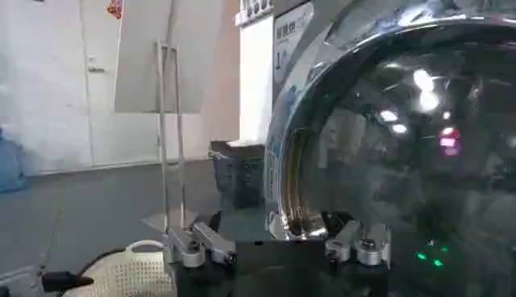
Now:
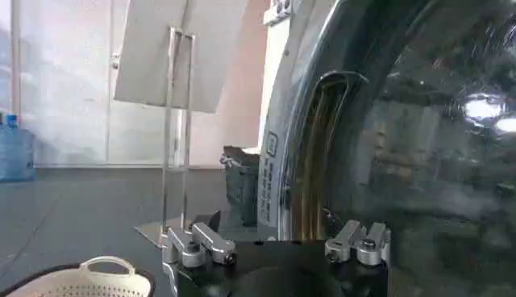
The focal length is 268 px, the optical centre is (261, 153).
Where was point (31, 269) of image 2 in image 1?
[64, 263]
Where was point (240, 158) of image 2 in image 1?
[227, 152]
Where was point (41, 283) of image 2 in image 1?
[101, 264]
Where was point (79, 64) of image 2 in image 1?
[54, 70]
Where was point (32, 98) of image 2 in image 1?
[10, 109]
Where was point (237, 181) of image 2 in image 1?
[226, 172]
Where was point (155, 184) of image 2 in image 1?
[149, 180]
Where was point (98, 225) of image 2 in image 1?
[107, 223]
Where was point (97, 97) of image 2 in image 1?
[76, 102]
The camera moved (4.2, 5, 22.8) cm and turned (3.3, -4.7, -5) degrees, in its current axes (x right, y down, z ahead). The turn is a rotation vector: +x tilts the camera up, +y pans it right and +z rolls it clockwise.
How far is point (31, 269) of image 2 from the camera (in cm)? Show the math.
Same point in image 1: (64, 263)
Lens distortion: small
Without the rotation = (64, 263) rotated by (-3.3, 4.7, 5) degrees = (83, 258)
Shift in x = 83 - 31 = 52 px
Pixels from centre = 83 - 261 = -178 px
Depth = (focal length · move right - pixels from centre · move ahead) / shift = (268 · 4.2 - (-178) · 22.8) / 52 = (1125.6 - (-4058.4)) / 52 = 5184 / 52 = 99.7 cm
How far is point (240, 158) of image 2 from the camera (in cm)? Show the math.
Same point in image 1: (227, 152)
Lens distortion: small
Without the rotation = (227, 152) rotated by (-3.3, 4.7, 5) degrees = (249, 165)
Shift in x = 249 - 240 = 9 px, too small to triangulate
Depth ≈ 165.7 cm
